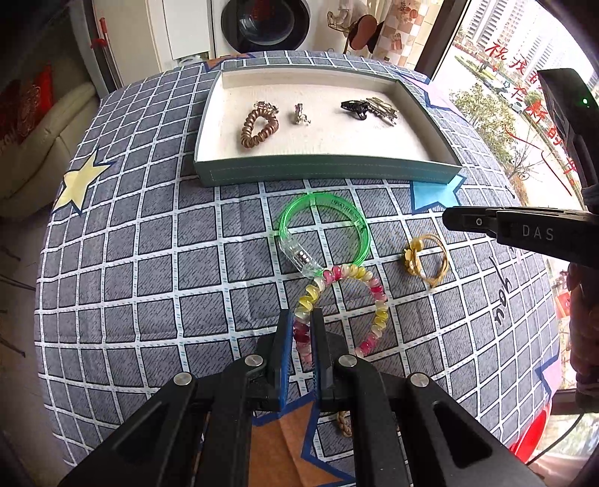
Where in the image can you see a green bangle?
(323, 228)

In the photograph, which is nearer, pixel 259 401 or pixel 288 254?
pixel 259 401

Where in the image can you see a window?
(516,93)

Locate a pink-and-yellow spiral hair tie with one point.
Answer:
(369, 284)

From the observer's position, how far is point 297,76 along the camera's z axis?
27.6cm

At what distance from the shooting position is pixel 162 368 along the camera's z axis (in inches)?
5.66

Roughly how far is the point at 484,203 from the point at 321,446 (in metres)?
0.346

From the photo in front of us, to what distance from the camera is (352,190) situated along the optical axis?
0.719ft

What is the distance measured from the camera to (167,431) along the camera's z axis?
0.039m

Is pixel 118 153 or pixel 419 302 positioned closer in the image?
pixel 419 302

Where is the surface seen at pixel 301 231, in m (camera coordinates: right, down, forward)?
(0.000, -0.021, 0.198)

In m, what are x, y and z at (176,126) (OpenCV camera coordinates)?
(-0.165, -0.170, 0.237)

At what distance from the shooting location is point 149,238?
0.182 metres

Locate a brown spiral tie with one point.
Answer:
(258,127)

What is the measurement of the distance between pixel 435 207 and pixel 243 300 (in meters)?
0.223

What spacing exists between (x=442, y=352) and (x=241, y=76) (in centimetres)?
42.9

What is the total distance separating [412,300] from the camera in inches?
7.29

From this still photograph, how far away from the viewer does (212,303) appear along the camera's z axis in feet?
0.552

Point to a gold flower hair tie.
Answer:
(425, 258)

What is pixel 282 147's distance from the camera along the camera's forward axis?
228mm

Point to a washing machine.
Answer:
(265, 22)

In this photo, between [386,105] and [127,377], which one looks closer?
[127,377]

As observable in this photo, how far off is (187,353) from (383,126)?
1.108 feet
